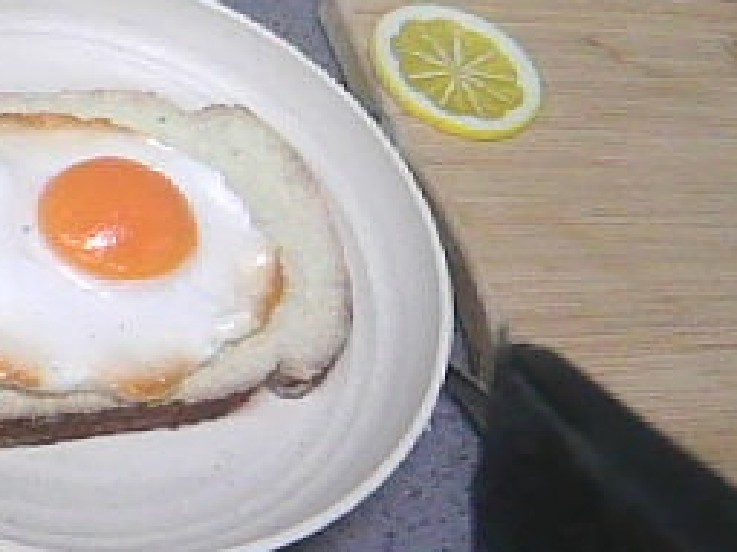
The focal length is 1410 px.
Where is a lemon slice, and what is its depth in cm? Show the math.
Position in the image: (443, 62)
Edges: (374, 29), (537, 111)
Size in the image = √((537 - 374)² + (111 - 29)²) = 182 px
Actual size ≈ 5.8 cm
Distance from the camera = focal length · actual size / size in the image = 1410 · 5.8 / 182 = 44.9 cm
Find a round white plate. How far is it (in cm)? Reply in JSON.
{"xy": [218, 492], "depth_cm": 33.6}
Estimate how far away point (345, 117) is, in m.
0.41
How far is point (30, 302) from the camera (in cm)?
33.8
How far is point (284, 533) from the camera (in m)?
0.31
